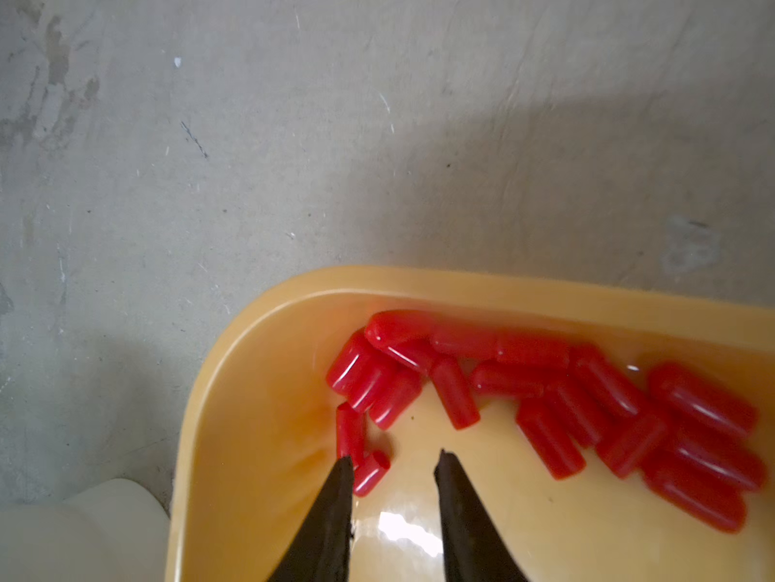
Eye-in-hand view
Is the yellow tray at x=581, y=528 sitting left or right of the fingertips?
right
